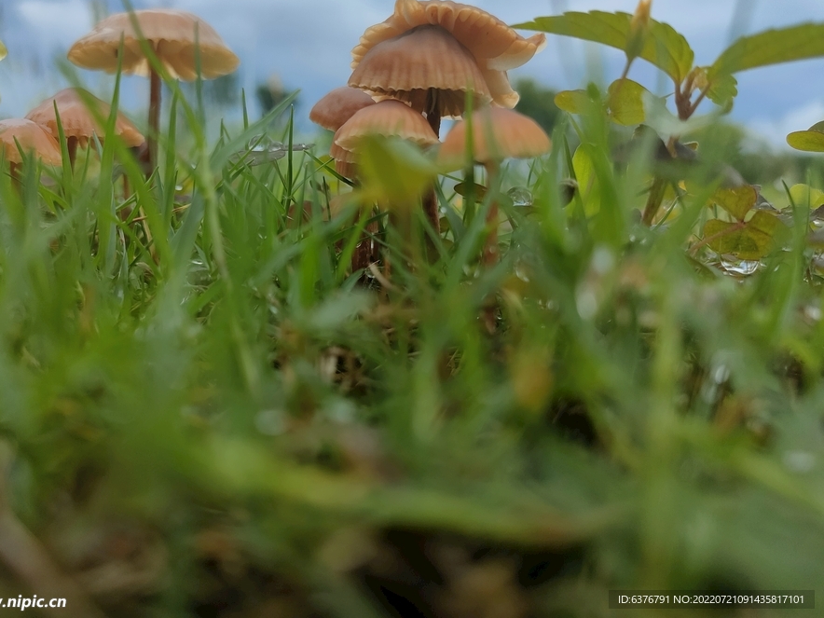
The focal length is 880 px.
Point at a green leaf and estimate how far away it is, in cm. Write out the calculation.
Location: (616, 35)
Edge pixels: (515, 24), (693, 55)
Size in pixels = sqrt((693 - 515)^2 + (55 - 24)^2) = 181 px
Physical size ≈ 2.8 cm
Depth = focal length * physical size / size in pixels = 880 * 2.8 / 181 = 13.6 cm
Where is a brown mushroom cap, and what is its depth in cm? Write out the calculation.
Location: (468, 33)
Edge pixels: (367, 29), (531, 58)
Size in pixels = sqrt((531 - 367)^2 + (58 - 29)^2) = 167 px
Physical size ≈ 3.0 cm
Depth = focal length * physical size / size in pixels = 880 * 3.0 / 167 = 15.8 cm
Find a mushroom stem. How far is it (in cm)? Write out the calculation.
Location: (431, 193)
Edge pixels: (432, 89), (436, 233)
Size in pixels = sqrt((436 - 432)^2 + (233 - 89)^2) = 144 px
Physical size ≈ 2.4 cm
Depth = focal length * physical size / size in pixels = 880 * 2.4 / 144 = 14.7 cm
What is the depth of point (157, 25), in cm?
18.5
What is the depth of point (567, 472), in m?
0.086
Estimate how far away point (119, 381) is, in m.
0.090
